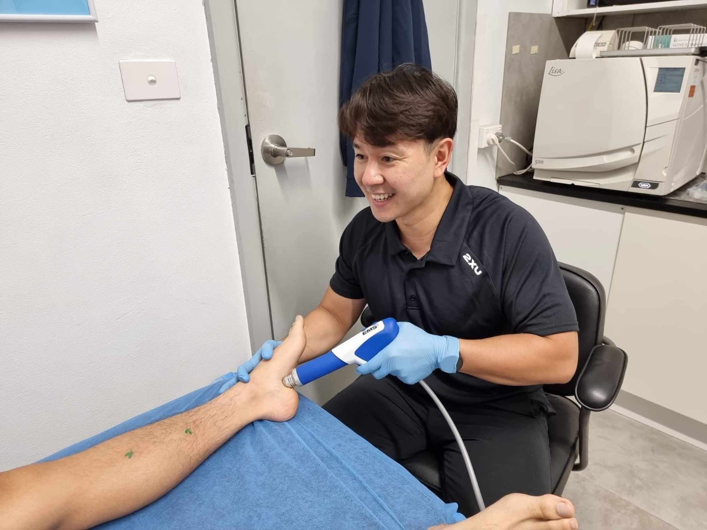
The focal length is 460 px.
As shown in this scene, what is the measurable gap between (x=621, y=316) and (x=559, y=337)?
0.96 m

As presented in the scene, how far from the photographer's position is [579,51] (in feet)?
5.68

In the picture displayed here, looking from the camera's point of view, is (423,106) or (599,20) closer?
(423,106)

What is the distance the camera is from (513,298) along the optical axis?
101 centimetres

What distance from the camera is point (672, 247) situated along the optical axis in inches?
60.6

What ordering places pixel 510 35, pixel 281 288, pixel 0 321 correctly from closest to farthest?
pixel 0 321
pixel 281 288
pixel 510 35

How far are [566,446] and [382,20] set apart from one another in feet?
4.04

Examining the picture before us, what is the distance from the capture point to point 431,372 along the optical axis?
1049 millimetres

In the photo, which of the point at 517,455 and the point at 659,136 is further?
the point at 659,136

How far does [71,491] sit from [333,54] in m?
1.24

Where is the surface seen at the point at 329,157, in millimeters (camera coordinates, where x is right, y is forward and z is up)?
(-76, 1450, 342)

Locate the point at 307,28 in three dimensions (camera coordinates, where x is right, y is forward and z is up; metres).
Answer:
(-0.13, 1.28, 0.66)

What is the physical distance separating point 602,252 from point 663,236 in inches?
8.6

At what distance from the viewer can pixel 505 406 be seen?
1.12 metres

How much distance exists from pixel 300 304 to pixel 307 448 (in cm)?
70

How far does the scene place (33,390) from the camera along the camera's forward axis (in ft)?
3.32

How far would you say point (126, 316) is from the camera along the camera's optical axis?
1.10m

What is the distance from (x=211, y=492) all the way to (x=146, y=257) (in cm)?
58

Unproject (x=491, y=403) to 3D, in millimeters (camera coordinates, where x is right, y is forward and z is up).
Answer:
(341, 1129, -341)

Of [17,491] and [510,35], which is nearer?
[17,491]

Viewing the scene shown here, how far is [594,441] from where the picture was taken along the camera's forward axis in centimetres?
181

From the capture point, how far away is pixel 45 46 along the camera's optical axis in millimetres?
863

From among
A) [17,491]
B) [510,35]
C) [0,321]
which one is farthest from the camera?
[510,35]
